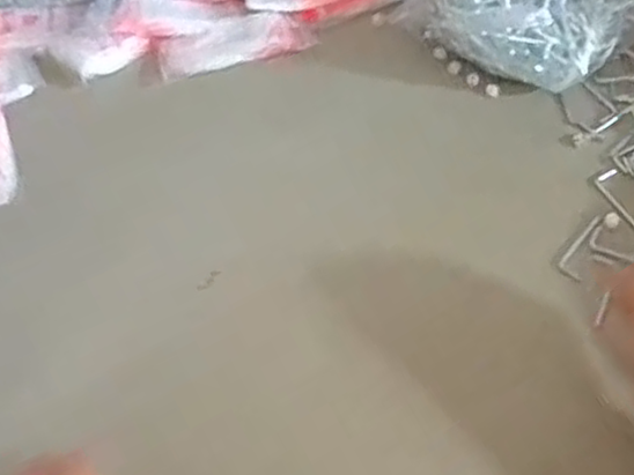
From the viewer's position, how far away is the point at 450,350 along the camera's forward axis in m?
0.548

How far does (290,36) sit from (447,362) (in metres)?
0.361

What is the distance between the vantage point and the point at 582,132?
641 millimetres

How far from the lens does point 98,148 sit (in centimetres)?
71.2

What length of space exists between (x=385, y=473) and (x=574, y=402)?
0.428 feet

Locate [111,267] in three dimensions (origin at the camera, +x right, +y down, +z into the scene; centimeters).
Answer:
(-15.0, 2.4, 63.6)

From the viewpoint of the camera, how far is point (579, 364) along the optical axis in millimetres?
511

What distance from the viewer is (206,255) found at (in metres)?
0.631

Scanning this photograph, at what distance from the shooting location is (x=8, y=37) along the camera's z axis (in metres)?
0.806

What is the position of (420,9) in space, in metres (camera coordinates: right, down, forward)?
(0.101, -0.217, 0.755)

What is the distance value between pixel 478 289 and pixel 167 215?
25.5 centimetres

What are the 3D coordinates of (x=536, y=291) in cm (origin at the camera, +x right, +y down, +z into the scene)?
(16.1, 4.0, 56.1)

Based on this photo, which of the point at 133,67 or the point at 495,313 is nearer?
the point at 495,313

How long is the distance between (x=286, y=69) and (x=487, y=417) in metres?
0.376

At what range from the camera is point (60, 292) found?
626 mm

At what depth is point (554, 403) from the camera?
0.499 meters

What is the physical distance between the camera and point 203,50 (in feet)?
2.513

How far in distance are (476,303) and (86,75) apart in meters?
0.421

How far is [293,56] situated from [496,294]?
0.308 meters
